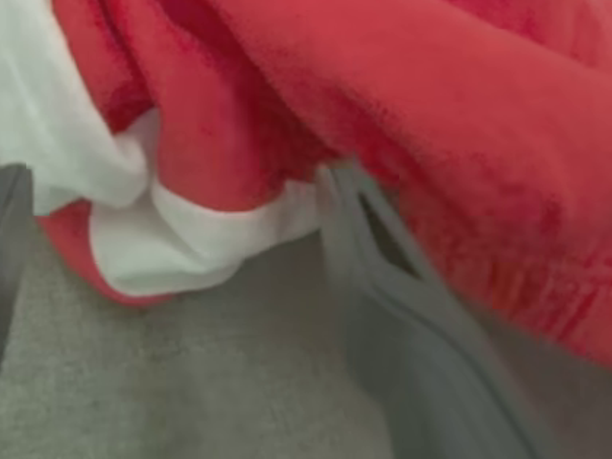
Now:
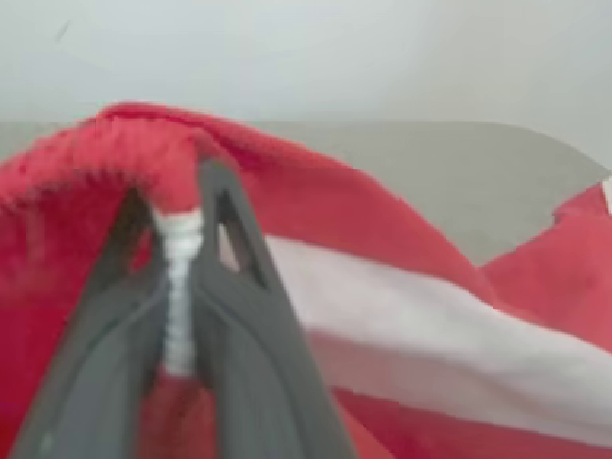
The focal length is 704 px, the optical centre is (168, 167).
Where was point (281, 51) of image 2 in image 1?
out of view
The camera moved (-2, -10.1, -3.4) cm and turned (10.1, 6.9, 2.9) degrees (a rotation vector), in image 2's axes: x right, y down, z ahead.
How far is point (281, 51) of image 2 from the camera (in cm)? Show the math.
Same point in image 1: out of view, so can't triangulate
Depth by eye ≈ 66.5 cm
